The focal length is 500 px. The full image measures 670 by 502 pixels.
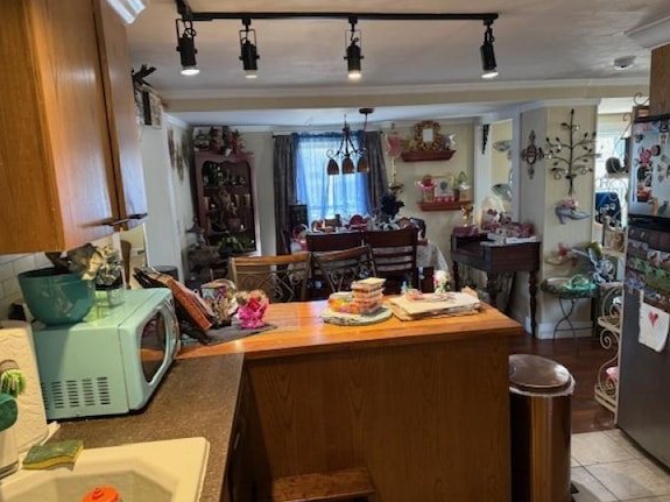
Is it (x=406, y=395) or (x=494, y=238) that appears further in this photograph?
(x=494, y=238)

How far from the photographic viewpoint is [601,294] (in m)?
4.19

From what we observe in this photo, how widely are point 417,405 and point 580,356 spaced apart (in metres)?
2.71

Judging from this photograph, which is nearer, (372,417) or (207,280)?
(372,417)

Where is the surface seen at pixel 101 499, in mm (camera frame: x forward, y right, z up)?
(875, -403, -429)

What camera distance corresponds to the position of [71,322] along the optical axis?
134cm

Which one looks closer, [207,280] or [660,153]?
[660,153]

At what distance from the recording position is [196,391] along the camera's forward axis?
1484 millimetres

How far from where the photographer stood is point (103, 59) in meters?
1.39

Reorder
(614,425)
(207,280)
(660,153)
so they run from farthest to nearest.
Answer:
(207,280)
(614,425)
(660,153)

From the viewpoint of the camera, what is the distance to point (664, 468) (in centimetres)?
242

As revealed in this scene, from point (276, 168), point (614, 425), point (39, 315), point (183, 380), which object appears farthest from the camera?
point (276, 168)

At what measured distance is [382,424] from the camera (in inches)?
74.1

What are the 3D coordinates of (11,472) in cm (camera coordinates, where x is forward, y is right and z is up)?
(110, -70, -48)

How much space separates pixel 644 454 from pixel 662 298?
0.88m

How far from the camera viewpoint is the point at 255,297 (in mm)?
2084

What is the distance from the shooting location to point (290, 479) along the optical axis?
5.97 feet

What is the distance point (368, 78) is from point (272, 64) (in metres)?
0.90

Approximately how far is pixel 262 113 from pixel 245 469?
3474mm

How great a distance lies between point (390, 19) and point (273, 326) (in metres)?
1.40

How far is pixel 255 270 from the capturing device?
2.75 metres

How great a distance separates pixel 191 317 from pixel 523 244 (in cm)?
329

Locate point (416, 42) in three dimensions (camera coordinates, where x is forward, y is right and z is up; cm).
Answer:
(269, 43, 110)
